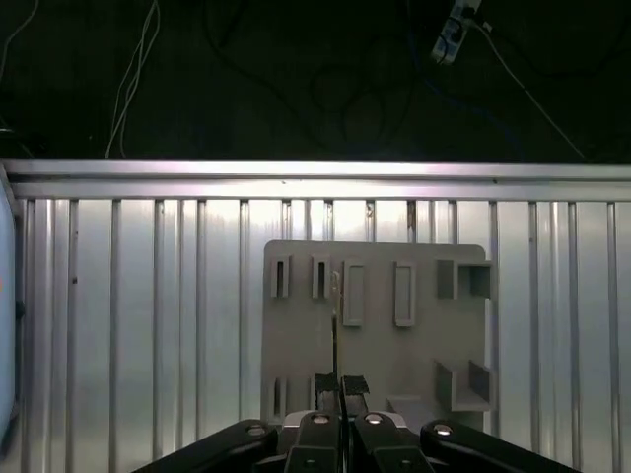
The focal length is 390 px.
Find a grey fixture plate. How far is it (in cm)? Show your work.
Position in the image: (415, 298)
Opposite edges: (263, 332), (484, 332)
Span in the image = 484 - 263 = 221 px
True span ~ 20.6 cm
Depth = focal length * true span / span in the image = 390 * 20.6 / 221 = 36.4 cm
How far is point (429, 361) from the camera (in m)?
0.362
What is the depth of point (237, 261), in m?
0.367
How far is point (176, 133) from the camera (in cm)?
119.7
